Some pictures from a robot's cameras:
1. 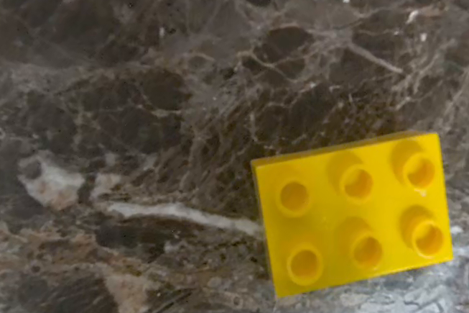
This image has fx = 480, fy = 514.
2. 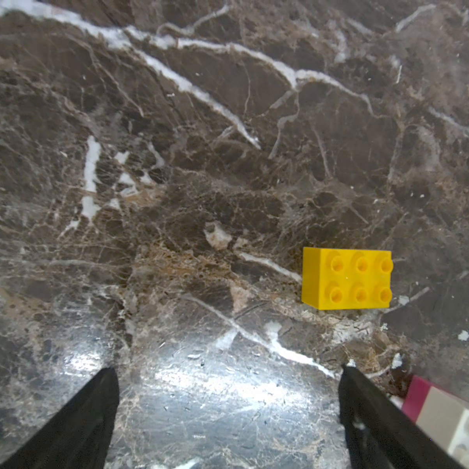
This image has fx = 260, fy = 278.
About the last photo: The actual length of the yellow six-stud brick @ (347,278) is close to 5.1 centimetres.
